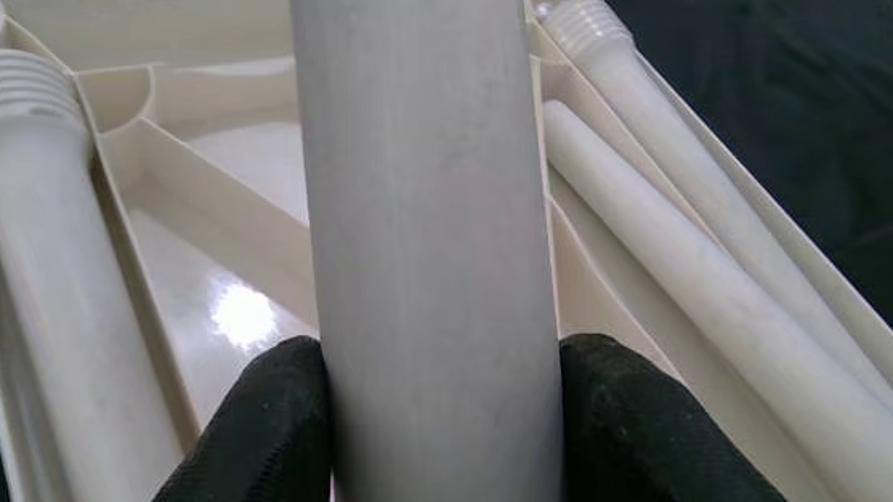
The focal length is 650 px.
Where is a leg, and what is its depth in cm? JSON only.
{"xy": [425, 297], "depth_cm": 7.9}
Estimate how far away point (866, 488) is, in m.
0.223
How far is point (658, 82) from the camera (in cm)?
34.1
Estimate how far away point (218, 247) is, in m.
0.238
